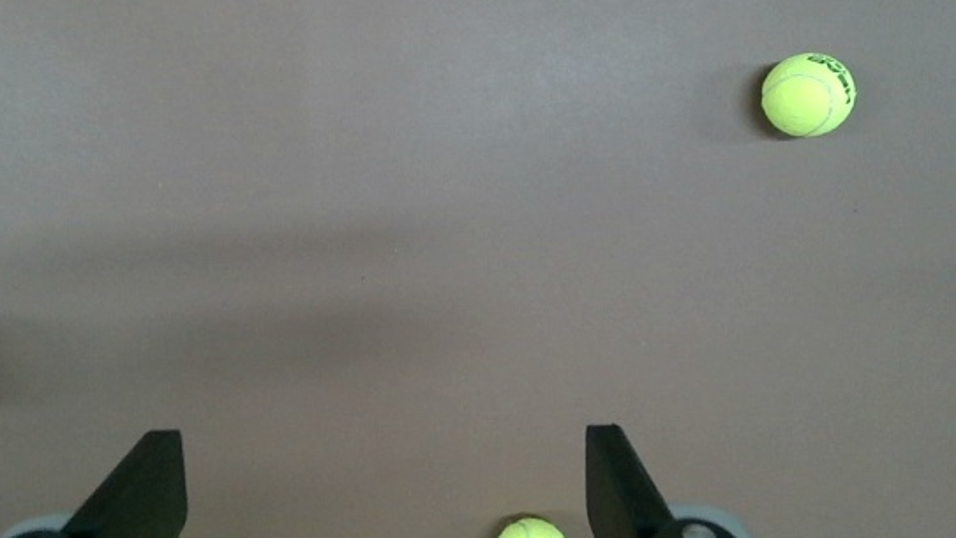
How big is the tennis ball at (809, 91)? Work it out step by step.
Actual size ≈ 6.5 cm
Endpoints: (809, 53), (809, 136)
Size in the image = 136 - 53 = 83 px
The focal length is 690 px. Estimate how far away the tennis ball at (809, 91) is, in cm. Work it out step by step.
Distance from the camera = focal length * actual size / size in the image = 690 * 6.5 / 83 = 54.0 cm
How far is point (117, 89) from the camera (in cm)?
58.9
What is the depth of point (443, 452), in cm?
61.2
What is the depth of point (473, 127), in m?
0.587
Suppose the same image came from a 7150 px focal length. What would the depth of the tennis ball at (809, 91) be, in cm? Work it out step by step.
Distance from the camera = focal length * actual size / size in the image = 7150 * 6.5 / 83 = 559.9 cm
